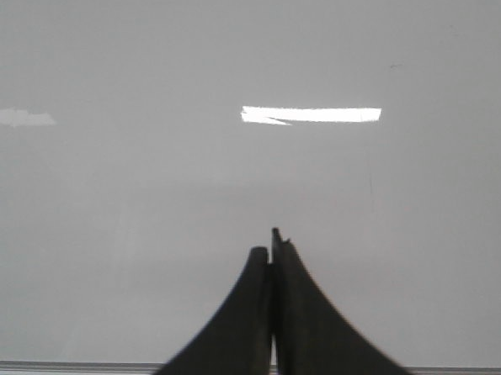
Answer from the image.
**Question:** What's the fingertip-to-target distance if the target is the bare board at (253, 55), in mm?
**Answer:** 248 mm

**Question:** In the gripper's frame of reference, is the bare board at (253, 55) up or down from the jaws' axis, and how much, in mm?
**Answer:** up 35 mm

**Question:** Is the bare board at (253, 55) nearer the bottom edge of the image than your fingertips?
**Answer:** no

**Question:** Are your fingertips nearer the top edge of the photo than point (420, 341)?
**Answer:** yes

